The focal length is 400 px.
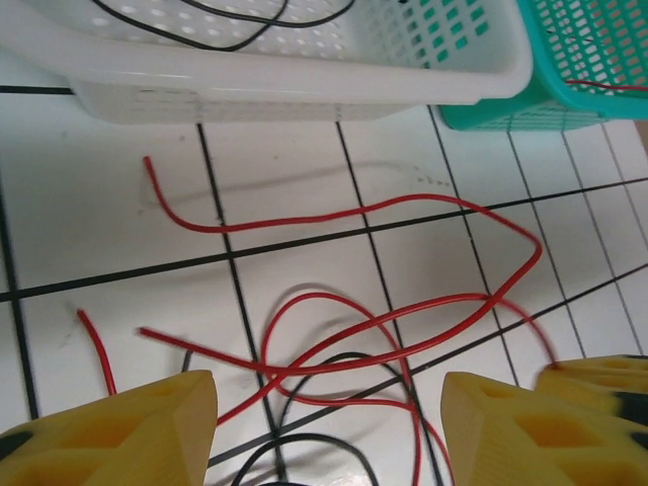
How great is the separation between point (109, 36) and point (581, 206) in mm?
449

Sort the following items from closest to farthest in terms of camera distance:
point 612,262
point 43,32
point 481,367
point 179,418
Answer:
point 179,418
point 43,32
point 481,367
point 612,262

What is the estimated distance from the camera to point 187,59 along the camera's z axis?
0.13m

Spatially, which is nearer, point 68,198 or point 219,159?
point 68,198

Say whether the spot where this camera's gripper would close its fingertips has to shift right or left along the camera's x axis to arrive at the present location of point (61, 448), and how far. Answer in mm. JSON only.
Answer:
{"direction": "left", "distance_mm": 41}

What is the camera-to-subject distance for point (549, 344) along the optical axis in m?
0.34

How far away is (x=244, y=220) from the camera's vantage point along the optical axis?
0.772 ft

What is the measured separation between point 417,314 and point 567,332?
0.574ft

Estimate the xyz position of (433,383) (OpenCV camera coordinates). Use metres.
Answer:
(0.077, 0.094, 0.273)

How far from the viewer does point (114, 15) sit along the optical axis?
21.8cm

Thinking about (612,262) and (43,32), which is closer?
(43,32)

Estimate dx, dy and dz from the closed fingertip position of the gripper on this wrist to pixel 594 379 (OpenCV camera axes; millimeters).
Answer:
(105, 18, 62)

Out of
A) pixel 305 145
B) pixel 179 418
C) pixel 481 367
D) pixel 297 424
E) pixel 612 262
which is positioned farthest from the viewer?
pixel 612 262

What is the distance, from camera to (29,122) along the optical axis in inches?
7.61

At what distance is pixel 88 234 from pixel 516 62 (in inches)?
9.68

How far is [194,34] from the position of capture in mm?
242

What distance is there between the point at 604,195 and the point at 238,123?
428mm

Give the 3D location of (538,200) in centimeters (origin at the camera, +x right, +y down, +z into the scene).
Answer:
(20.9, -4.3, 38.6)

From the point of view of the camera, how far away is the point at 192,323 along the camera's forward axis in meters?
0.21

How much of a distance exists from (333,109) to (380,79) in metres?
0.08

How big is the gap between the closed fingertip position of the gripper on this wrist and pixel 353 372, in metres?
0.16

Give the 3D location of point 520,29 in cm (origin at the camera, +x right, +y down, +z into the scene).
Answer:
(11.6, -12.5, 23.1)

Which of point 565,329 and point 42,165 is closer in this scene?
point 42,165

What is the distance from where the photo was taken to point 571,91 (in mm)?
244

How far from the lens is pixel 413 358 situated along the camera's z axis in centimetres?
27.0

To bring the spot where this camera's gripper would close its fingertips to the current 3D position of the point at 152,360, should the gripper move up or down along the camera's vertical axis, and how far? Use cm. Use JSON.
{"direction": "down", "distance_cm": 2.2}

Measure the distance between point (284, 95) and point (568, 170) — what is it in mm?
396
